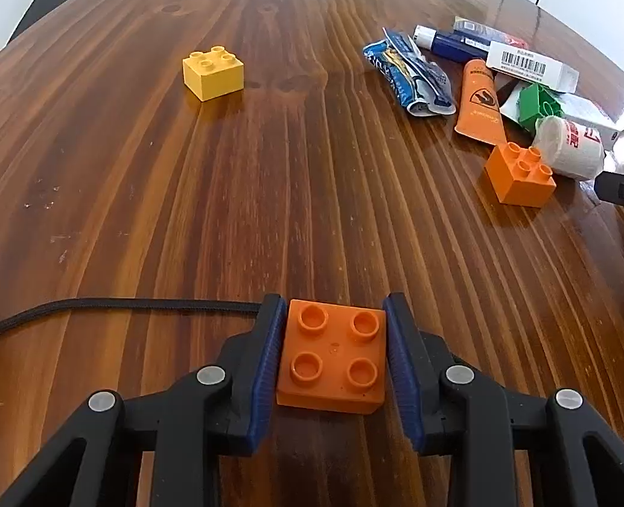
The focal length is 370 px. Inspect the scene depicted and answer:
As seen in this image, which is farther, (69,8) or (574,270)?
(69,8)

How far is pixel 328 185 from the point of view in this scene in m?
0.18

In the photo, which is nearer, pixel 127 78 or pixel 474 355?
pixel 474 355

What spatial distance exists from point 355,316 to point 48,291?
0.12 metres

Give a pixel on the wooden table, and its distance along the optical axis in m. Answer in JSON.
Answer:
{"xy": [216, 200], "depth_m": 0.165}

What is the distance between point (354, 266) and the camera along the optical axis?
15.1 cm

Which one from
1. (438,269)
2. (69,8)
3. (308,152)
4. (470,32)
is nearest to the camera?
(438,269)

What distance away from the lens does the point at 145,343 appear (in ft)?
0.40

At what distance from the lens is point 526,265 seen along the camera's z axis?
0.520 ft

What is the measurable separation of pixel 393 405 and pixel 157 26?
36.3 cm

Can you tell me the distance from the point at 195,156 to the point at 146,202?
3.8cm

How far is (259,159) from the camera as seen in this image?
183 mm

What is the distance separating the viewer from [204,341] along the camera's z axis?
0.13 m

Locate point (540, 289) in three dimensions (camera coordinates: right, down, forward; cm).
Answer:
(10.6, 2.0, 15.0)

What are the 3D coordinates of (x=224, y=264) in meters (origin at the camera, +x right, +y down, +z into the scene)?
(-0.035, 0.005, 0.146)

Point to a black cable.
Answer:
[31, 313]

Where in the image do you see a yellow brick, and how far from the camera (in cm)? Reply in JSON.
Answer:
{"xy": [214, 72], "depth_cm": 20.1}

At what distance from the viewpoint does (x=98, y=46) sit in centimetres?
25.9

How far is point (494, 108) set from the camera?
0.22 metres

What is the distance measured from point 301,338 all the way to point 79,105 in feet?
0.72

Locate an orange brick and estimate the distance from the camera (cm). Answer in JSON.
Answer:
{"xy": [332, 361], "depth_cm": 10.4}
